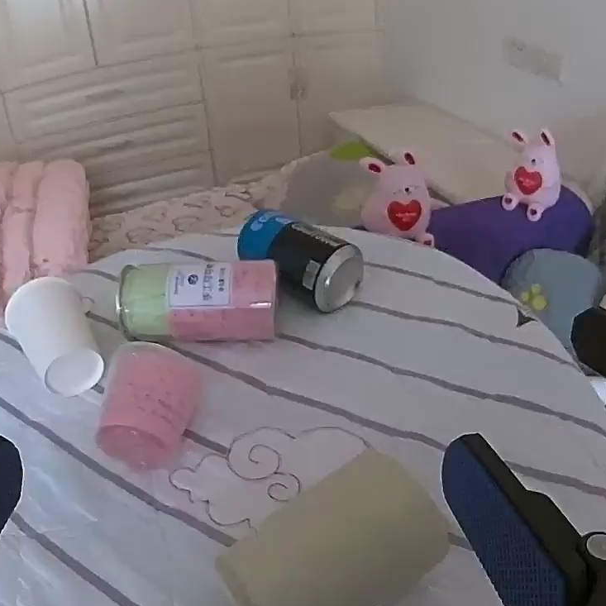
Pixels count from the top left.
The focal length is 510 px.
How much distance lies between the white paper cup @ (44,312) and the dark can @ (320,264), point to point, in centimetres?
23.0 cm
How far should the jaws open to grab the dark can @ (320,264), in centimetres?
5.7 cm
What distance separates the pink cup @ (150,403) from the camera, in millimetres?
317 mm
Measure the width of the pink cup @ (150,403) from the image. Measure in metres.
0.060 m
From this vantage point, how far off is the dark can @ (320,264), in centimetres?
41.8 cm
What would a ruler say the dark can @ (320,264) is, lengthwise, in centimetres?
12.1 cm
